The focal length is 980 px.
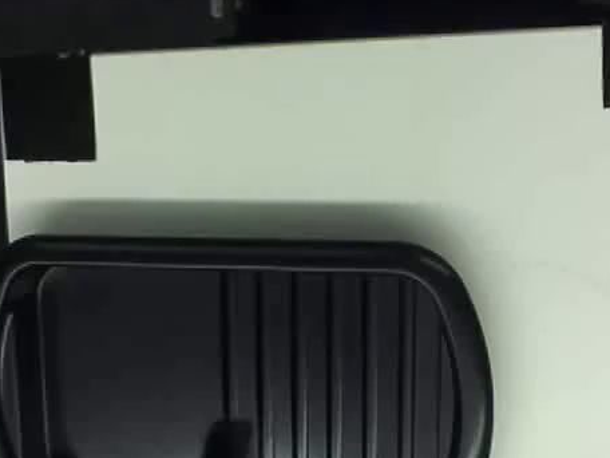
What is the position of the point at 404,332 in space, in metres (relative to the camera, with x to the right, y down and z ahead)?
(0.047, 0.049, 0.462)

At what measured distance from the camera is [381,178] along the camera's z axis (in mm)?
461

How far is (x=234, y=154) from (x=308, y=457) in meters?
0.153

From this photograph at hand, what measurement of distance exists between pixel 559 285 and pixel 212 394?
0.179m

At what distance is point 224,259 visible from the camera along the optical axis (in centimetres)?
45.8

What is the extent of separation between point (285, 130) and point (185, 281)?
0.090 m

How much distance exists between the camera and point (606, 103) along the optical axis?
0.434 meters

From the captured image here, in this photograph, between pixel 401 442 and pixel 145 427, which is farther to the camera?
pixel 145 427

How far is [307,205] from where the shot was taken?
0.471 m

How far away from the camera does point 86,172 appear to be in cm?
49.7

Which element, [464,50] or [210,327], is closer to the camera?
[464,50]

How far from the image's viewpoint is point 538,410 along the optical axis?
1.484 feet

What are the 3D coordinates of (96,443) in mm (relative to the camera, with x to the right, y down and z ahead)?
(-109, 113, 510)

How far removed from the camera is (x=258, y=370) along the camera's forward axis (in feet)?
1.582

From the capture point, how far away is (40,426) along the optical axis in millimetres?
511

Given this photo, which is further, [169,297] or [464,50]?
[169,297]

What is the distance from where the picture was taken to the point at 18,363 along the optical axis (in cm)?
49.7

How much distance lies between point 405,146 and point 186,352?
150 mm

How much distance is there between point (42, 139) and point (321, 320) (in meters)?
0.168

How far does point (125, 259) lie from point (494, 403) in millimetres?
188

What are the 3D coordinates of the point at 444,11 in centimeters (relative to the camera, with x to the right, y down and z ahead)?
(6.6, -10.2, 47.7)
